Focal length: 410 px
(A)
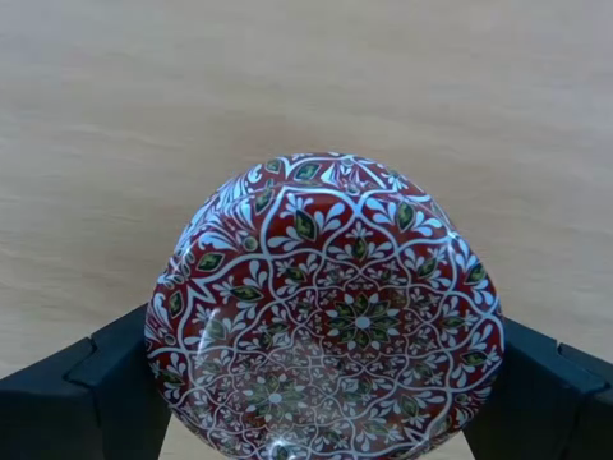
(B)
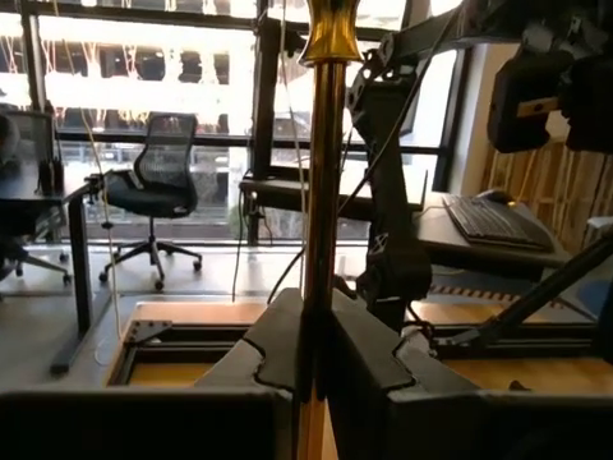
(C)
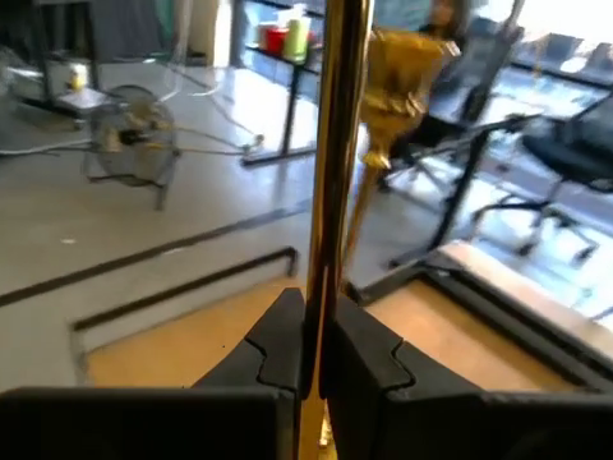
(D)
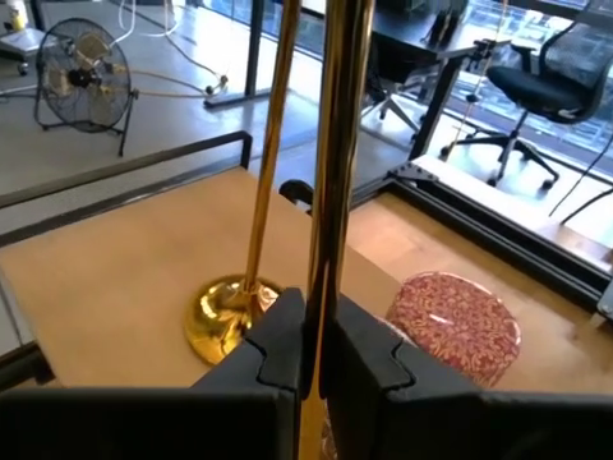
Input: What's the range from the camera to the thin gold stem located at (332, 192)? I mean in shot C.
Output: 0.075 m.
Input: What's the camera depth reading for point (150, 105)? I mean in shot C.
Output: 2.227 m.
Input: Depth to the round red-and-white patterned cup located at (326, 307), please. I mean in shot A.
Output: 0.070 m.
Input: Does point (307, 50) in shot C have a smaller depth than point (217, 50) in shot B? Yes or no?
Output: Yes.
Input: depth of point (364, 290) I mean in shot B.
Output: 0.605 m.
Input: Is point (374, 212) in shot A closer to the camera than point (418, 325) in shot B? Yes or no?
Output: Yes.
